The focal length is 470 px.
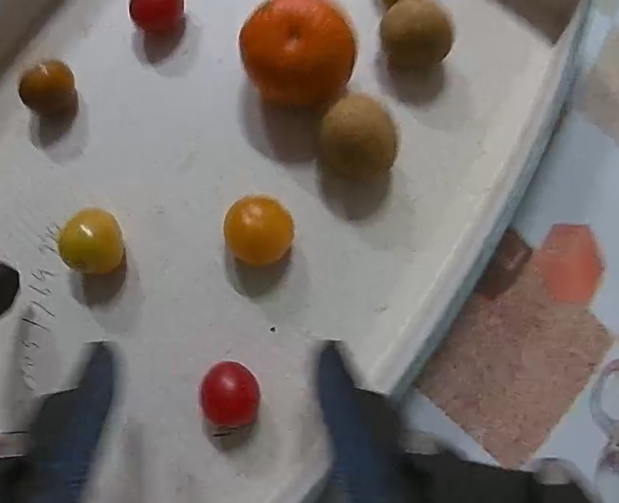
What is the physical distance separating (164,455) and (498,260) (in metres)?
0.133

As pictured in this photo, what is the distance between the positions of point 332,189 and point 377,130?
2.8 centimetres

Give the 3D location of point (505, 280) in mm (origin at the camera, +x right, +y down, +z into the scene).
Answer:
(70, 11, 157)

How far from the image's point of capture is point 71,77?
15.3 cm

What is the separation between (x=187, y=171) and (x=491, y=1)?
0.482 feet

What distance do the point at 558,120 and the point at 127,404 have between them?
0.634 ft

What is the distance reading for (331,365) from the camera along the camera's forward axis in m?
0.110

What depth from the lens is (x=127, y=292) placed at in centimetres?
15.2

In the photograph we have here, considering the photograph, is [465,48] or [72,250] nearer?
[72,250]

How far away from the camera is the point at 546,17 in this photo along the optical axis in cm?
17.0

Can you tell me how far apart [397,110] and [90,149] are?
11.4 cm

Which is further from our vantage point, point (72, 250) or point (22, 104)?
point (22, 104)

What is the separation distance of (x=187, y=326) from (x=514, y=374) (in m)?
0.115

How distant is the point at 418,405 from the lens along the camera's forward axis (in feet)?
0.498

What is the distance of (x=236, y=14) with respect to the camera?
0.169m

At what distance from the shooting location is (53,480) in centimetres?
6.0

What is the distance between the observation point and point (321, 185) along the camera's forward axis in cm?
15.8

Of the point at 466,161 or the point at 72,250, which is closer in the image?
the point at 72,250

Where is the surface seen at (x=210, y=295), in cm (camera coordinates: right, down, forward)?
(-3.2, 1.4, 15.2)

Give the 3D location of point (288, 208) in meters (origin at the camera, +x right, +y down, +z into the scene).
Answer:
(-0.007, -0.014, 0.156)

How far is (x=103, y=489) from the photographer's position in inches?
5.59
